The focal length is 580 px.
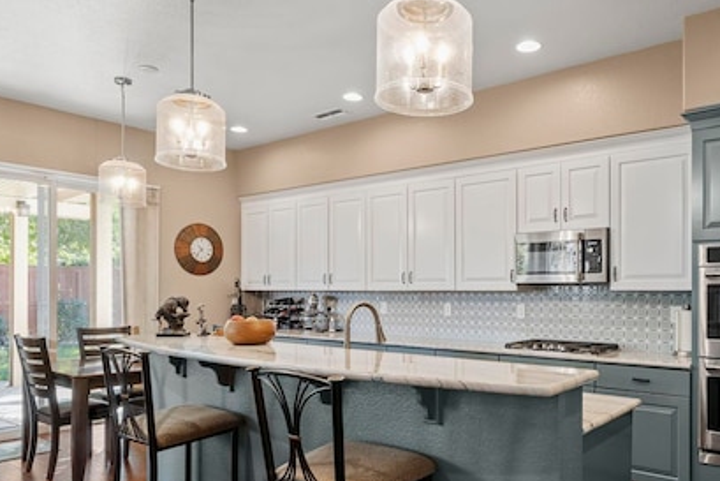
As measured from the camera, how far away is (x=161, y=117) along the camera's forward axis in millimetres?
3314

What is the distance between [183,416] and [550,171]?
3072 millimetres

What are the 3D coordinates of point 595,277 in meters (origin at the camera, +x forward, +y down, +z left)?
(3.92, 0.26, -1.67)

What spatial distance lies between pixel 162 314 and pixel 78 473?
1.42 metres

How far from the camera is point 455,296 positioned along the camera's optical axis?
5156 millimetres

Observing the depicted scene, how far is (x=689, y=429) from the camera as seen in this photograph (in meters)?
3.20

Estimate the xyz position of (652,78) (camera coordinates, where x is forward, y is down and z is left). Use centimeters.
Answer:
(381, -109, -197)

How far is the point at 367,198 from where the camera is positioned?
565 cm

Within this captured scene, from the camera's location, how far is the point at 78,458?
13.2ft

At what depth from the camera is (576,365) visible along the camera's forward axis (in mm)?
3672

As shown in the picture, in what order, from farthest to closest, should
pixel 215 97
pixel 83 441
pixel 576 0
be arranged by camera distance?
pixel 215 97
pixel 83 441
pixel 576 0

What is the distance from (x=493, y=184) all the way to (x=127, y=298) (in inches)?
149

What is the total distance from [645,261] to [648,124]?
36.3 inches

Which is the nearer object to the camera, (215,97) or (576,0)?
(576,0)

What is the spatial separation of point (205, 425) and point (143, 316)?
3804 millimetres

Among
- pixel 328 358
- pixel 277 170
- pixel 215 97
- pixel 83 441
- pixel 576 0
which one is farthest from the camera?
pixel 277 170

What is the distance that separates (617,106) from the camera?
3957 millimetres

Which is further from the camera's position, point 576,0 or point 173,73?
point 173,73

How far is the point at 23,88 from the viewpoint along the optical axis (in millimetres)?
5155

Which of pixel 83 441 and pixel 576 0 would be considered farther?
pixel 83 441

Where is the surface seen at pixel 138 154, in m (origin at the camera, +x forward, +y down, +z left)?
(6.22, -0.84, 2.20)

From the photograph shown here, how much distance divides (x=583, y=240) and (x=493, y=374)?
253 cm

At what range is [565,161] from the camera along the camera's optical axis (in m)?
4.23
